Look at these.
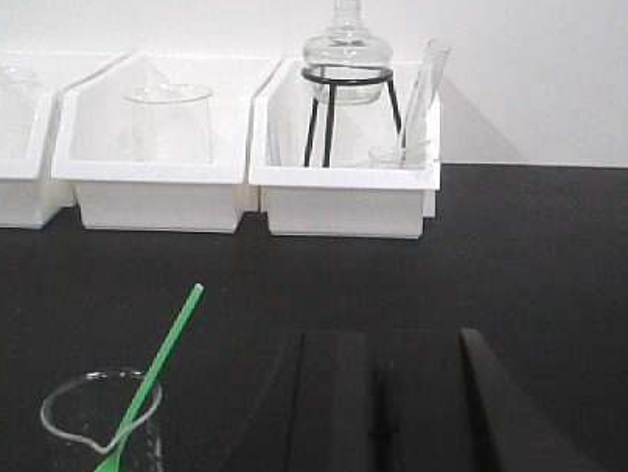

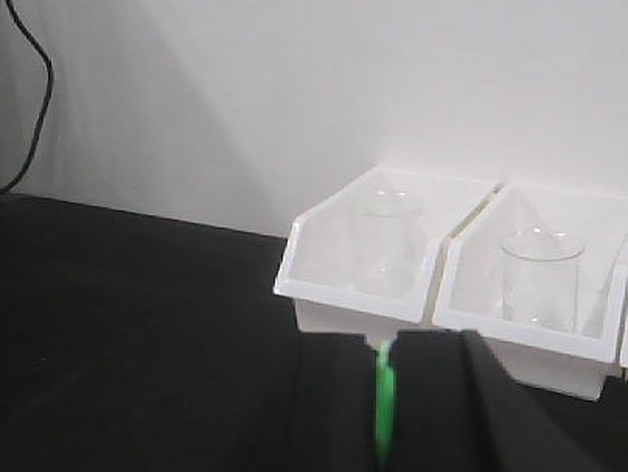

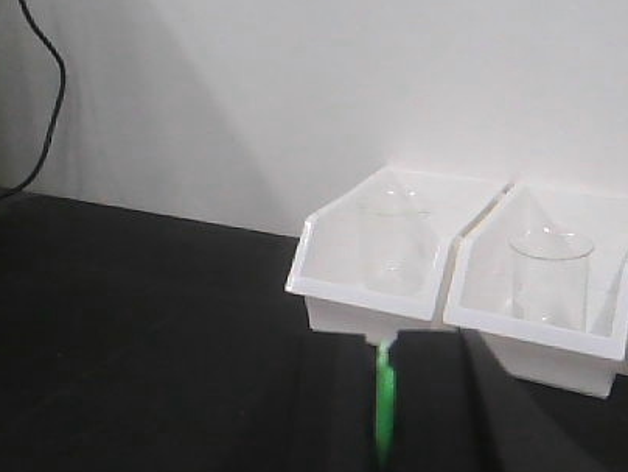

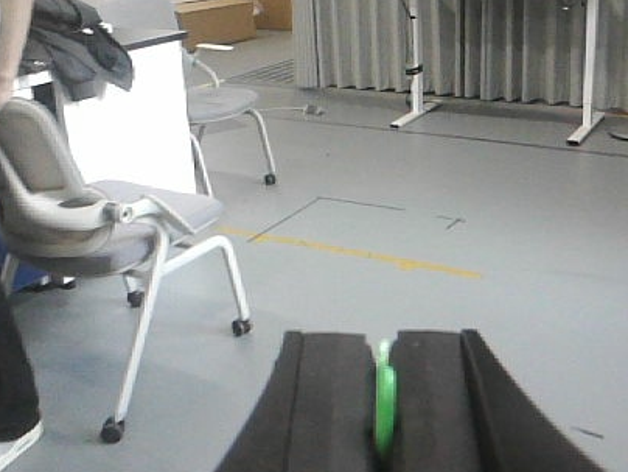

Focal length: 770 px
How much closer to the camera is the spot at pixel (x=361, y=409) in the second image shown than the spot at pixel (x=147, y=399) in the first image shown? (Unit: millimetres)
250 mm
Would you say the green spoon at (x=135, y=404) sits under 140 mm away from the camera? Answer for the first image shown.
no
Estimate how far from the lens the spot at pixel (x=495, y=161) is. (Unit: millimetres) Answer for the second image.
831 mm
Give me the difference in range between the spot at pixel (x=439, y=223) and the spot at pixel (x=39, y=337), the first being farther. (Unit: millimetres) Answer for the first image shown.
160 mm
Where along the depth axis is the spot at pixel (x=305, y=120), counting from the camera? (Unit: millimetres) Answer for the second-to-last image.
949 mm
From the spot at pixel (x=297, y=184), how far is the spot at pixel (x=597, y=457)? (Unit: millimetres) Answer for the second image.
513 mm
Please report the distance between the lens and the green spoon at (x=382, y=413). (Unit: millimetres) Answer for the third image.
98 mm
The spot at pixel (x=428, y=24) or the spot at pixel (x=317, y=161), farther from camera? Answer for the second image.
the spot at pixel (x=317, y=161)
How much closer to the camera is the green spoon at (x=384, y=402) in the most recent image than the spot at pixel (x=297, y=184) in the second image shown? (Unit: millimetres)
871 mm
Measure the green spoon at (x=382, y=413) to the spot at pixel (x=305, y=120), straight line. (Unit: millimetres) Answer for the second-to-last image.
867 mm
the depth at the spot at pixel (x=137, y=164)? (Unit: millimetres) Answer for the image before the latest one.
1115 mm
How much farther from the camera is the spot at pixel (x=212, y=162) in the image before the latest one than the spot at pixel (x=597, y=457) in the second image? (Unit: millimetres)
469 mm
